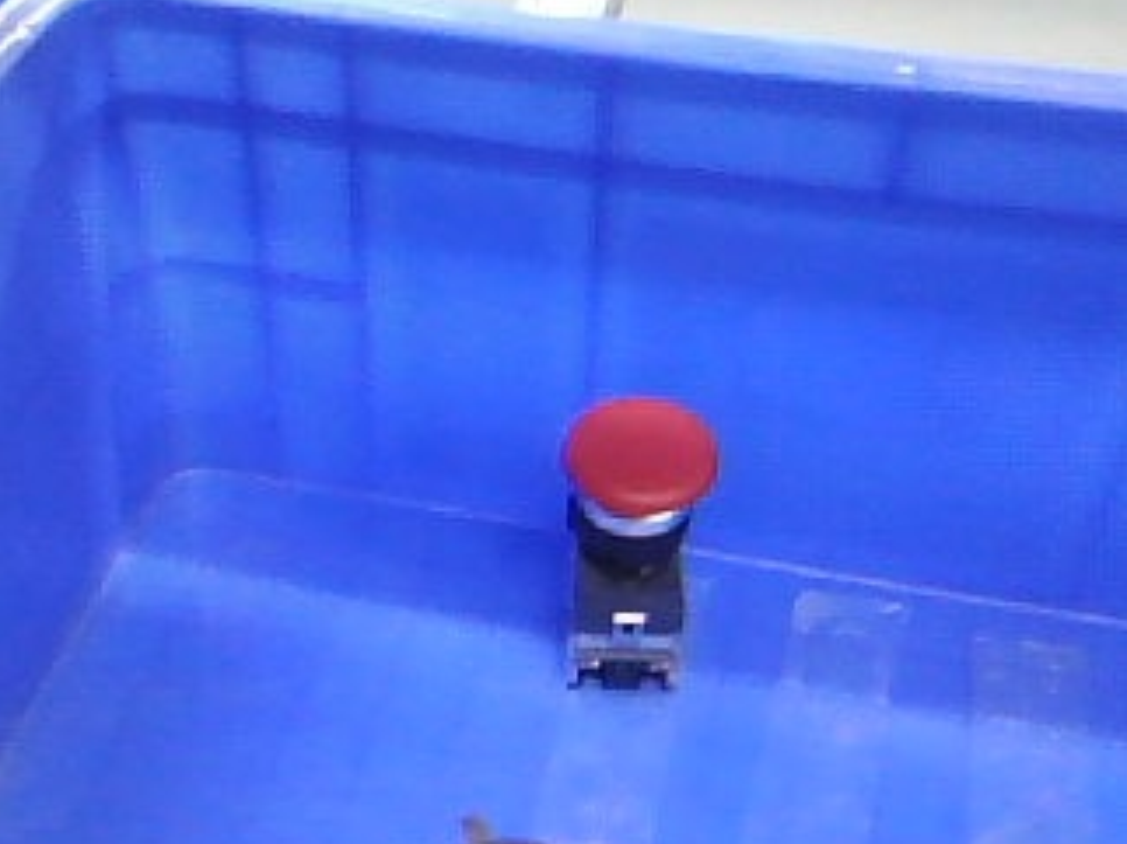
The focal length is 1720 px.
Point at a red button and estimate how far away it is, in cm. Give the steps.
Pixel: (642, 450)
Edge pixels: (565, 457), (719, 457)
Apparent span = 719 - 565 = 154 px
Actual span ~ 3.8 cm
Distance from the camera = focal length * actual span / apparent span = 1720 * 3.8 / 154 = 42.4 cm
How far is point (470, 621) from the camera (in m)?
0.49
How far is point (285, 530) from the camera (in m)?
0.51
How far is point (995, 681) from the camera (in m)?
0.47
